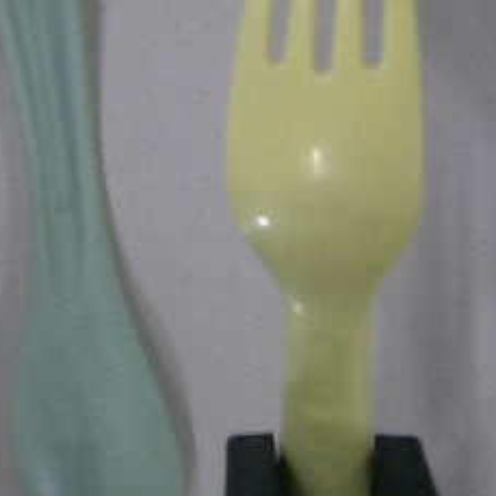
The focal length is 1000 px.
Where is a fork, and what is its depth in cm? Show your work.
Location: (323, 137)
Endpoints: (237, 223), (416, 223)
Size in the image = 416 - 237 = 179 px
Physical size: about 2.7 cm
Depth = focal length * physical size / size in the image = 1000 * 2.7 / 179 = 15.1 cm
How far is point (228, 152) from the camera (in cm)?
15.5
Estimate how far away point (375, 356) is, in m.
0.217
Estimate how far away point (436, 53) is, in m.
0.205
